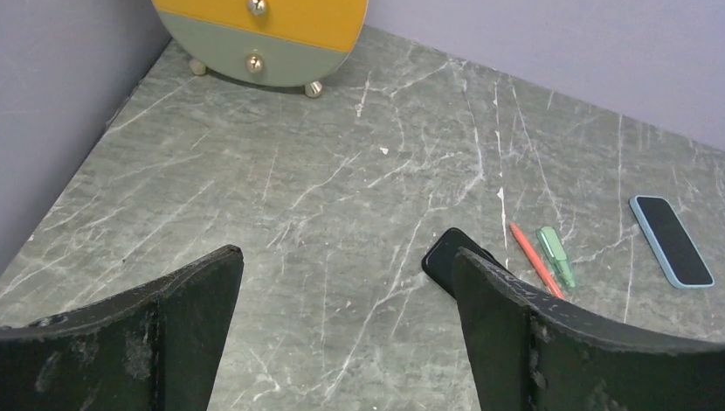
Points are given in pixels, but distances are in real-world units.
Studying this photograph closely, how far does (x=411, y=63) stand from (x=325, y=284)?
16.48 inches

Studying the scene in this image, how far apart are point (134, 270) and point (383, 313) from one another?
0.251 metres

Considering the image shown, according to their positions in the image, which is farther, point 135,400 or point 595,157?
point 595,157

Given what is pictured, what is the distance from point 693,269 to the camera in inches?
21.46

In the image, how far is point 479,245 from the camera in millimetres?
481

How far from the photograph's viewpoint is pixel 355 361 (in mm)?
370

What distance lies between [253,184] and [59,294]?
0.208 meters

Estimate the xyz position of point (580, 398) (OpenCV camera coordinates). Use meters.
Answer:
(0.037, 0.032, 0.062)

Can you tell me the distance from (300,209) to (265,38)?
203mm

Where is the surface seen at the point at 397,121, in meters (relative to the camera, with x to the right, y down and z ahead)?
(0.052, -0.124, 0.558)

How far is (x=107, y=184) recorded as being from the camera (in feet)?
1.294

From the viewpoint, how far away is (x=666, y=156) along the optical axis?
2.291 feet

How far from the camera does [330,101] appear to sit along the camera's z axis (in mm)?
542

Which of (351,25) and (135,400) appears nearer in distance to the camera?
(135,400)

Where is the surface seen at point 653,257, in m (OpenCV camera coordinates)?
(0.433, 0.077, 0.554)

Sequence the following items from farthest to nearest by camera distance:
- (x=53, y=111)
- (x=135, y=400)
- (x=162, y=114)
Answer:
1. (x=162, y=114)
2. (x=53, y=111)
3. (x=135, y=400)

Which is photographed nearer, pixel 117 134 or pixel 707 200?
pixel 117 134

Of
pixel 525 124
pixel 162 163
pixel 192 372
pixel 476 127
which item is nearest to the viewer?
pixel 192 372

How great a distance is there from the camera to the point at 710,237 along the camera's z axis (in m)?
0.612

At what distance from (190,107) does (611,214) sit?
2.042ft

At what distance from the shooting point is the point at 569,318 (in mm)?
78

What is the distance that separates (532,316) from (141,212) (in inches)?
16.07

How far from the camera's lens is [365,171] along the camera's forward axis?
49.3 cm
